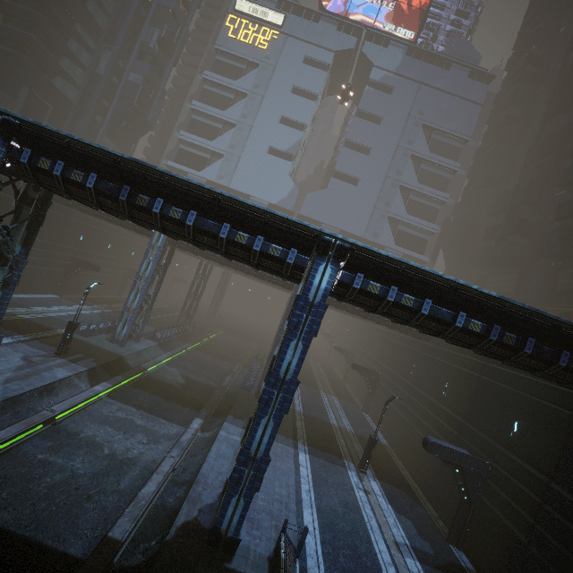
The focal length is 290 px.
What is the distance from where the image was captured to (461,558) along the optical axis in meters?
14.8

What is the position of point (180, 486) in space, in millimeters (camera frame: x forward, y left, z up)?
(13578, 5028, -9483)

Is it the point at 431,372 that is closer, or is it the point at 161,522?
the point at 161,522

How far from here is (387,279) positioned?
10.7 m

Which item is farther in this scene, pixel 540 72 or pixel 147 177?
pixel 540 72

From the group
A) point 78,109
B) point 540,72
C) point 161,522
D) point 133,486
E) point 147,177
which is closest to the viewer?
point 147,177

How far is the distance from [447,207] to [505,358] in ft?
169

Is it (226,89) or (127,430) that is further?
(226,89)

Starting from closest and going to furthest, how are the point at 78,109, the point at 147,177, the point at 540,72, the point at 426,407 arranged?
the point at 147,177, the point at 426,407, the point at 78,109, the point at 540,72

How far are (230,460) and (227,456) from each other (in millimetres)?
369

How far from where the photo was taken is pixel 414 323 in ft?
36.2

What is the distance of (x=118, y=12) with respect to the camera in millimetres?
44625

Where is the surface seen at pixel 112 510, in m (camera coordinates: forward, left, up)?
(11.52, 7.00, -9.02)

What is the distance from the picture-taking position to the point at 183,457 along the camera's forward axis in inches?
631

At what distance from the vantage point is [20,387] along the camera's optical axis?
1511 cm

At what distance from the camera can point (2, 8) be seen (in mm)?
35250

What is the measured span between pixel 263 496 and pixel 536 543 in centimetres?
1189

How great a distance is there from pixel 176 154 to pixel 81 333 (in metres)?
39.6

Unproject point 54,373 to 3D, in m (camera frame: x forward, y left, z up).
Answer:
(17.52, 14.20, -5.34)

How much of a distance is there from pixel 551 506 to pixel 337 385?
30.1 m

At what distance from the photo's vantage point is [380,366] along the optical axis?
3494 cm

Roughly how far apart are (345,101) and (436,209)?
966 inches

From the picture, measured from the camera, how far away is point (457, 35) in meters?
73.9
